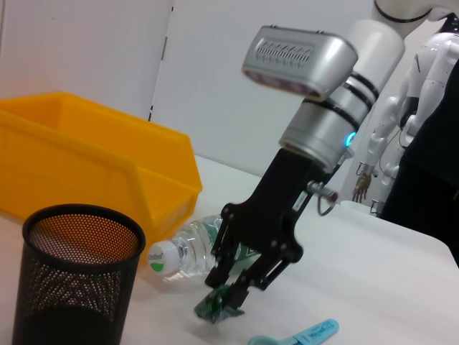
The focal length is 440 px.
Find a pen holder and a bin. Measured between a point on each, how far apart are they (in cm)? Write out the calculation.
Pen holder: at (79, 277), depth: about 27.9 cm
Bin: at (86, 168), depth: about 43.7 cm
Difference across the image: about 8.4 cm
Depth difference = 43.7 - 27.9 = 15.8 cm
Straight-line distance = sqrt(difference across the image^2 + depth difference^2) = sqrt(8.4^2 + 15.8^2) = 17.9 cm
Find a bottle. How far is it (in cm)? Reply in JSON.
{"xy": [188, 250], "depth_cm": 44.5}
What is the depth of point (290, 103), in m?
0.81
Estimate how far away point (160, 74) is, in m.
0.85
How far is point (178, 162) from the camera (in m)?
0.55
